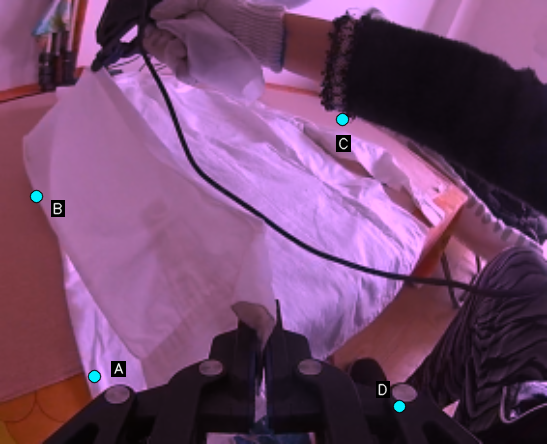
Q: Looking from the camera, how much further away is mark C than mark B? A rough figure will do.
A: Mark C is more remote from the camera than mark B by 0.56 meters.
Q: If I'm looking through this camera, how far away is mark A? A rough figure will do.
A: Mark A lies at roughly 0.14 meters from the camera.
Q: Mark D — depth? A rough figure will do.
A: The depth of mark D is 0.06 meters.
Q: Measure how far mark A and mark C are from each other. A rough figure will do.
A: Measured in 3D, the distance from mark A to mark C is 0.81 meters.
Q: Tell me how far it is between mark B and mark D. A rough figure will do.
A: Going straight from mark B to mark D covers 0.32 meters.
